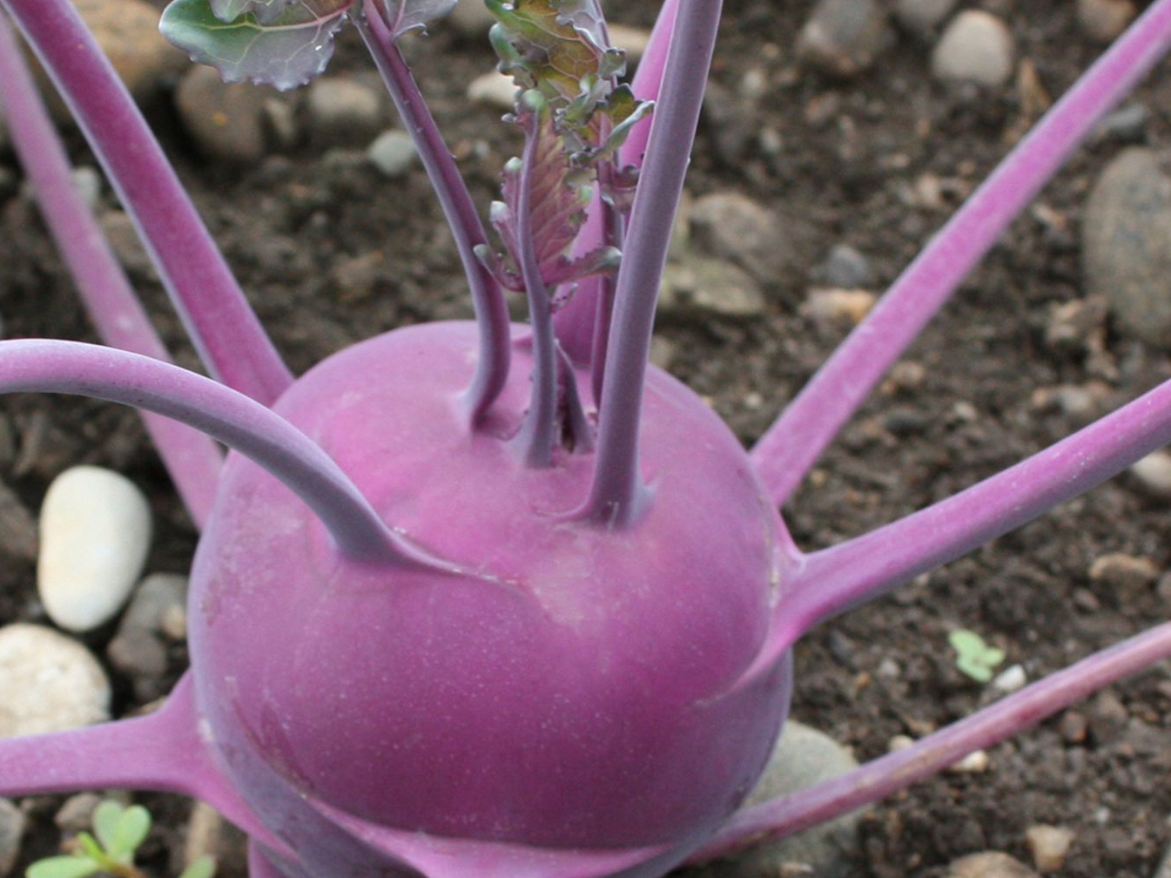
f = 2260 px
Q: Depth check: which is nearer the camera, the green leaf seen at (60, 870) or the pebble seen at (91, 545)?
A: green leaf
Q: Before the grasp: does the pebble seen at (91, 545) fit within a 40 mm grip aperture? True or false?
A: True
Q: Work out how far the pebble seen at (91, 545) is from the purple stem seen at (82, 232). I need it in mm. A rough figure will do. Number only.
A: 59
